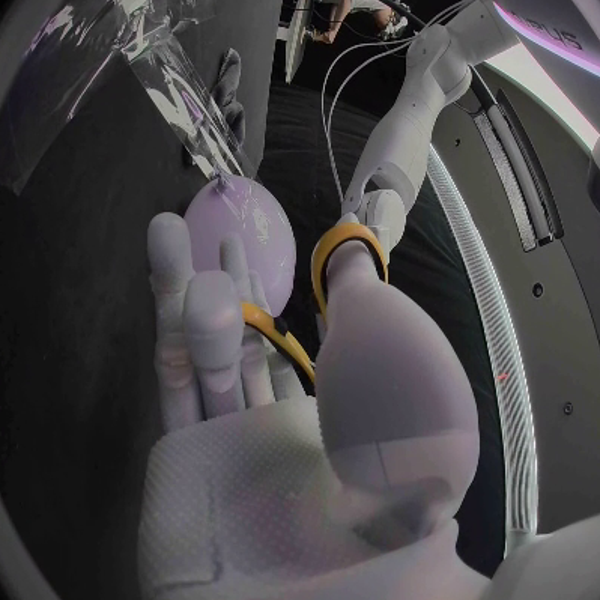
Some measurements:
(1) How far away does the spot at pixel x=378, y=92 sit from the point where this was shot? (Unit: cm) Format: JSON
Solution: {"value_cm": 199.1}
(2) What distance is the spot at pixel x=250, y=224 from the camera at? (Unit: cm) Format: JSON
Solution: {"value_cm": 19.4}
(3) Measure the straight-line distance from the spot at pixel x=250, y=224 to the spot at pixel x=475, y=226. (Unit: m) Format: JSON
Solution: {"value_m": 1.849}
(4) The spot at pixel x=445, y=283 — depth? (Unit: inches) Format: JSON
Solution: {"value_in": 46.8}
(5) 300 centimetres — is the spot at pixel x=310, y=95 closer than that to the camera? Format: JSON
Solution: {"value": true}
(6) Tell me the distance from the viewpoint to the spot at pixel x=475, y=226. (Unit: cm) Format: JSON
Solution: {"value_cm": 122.4}
